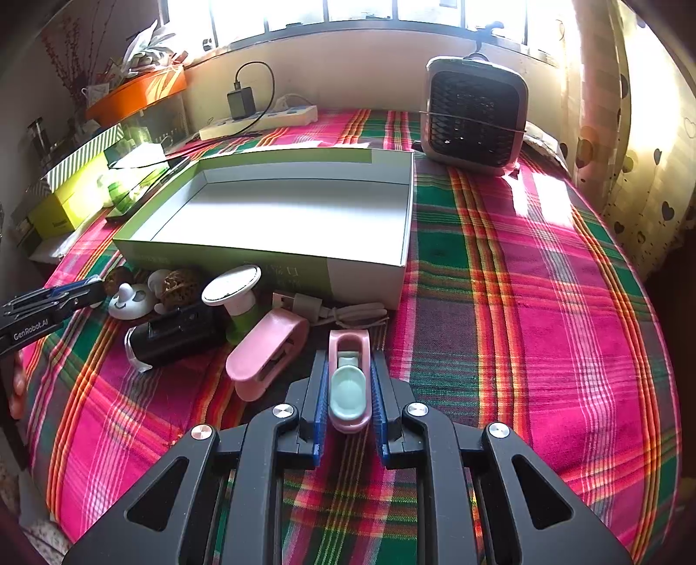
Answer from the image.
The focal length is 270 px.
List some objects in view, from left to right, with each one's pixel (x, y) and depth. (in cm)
1. brown ball: [182, 287]; 13.9 cm
2. black cylinder: [198, 327]; 12.6 cm
3. black power adapter: [241, 104]; 40.6 cm
4. pink plastic clip: [279, 337]; 11.8 cm
5. white power strip: [304, 115]; 39.5 cm
6. green cardboard box: [334, 223]; 20.1 cm
7. pink plastic clip: [358, 340]; 11.6 cm
8. white usb cable: [366, 316]; 14.0 cm
9. portable heater: [474, 117]; 20.7 cm

